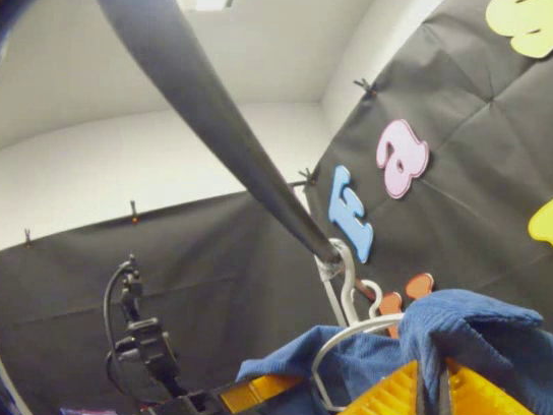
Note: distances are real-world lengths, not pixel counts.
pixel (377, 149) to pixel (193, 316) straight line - 100 centimeters
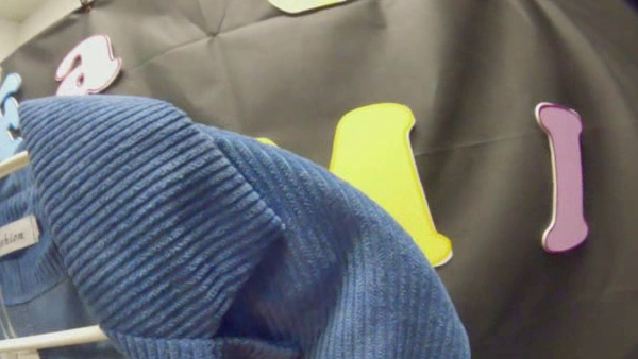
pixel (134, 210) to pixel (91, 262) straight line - 2 centimeters
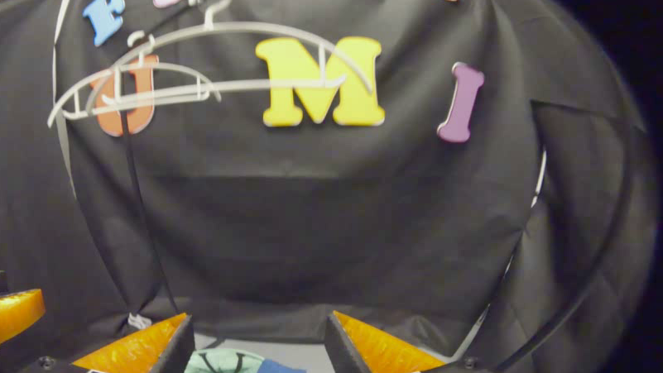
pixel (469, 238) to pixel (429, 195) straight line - 24 centimeters
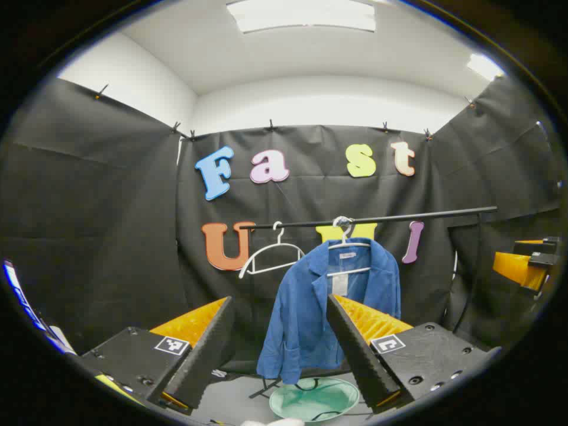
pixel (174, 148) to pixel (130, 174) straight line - 37 centimeters
